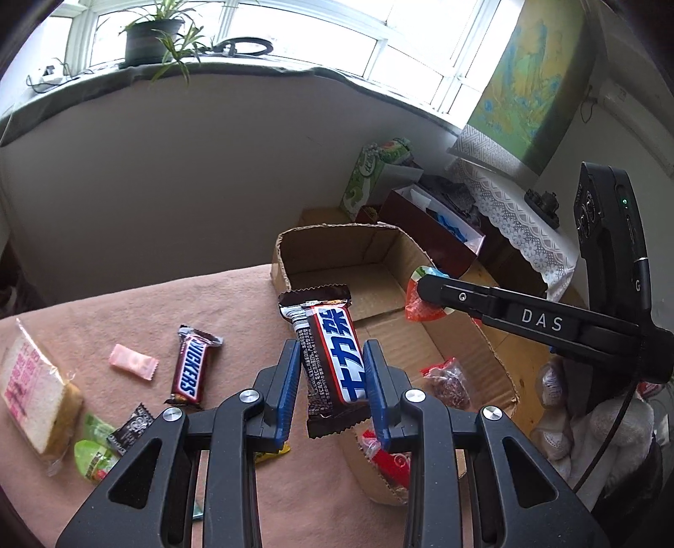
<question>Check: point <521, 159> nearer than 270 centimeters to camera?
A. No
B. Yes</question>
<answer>B. Yes</answer>
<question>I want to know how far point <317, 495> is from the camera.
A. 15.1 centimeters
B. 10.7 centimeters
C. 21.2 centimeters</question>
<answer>A. 15.1 centimeters</answer>
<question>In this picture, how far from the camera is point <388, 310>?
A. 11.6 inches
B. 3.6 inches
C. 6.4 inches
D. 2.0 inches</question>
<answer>A. 11.6 inches</answer>
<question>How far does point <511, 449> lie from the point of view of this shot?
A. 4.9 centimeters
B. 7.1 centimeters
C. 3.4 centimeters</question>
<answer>A. 4.9 centimeters</answer>
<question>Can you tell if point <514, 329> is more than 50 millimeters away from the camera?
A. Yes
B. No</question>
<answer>A. Yes</answer>
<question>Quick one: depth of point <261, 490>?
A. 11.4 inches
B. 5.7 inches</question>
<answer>B. 5.7 inches</answer>
